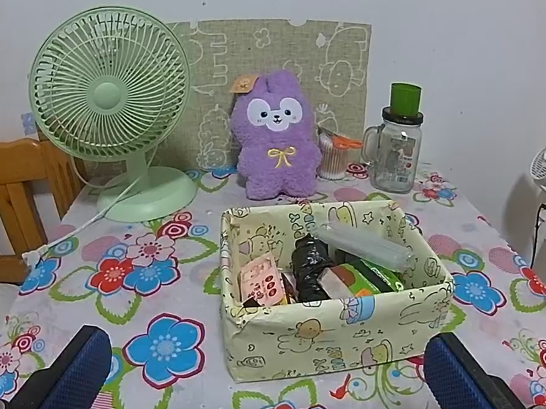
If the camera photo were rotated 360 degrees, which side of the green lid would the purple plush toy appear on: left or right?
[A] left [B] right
[A] left
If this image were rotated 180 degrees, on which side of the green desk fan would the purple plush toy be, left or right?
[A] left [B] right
[A] left
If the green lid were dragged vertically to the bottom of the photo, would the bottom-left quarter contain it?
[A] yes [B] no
[B] no
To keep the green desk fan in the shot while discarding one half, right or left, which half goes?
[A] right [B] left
[A] right
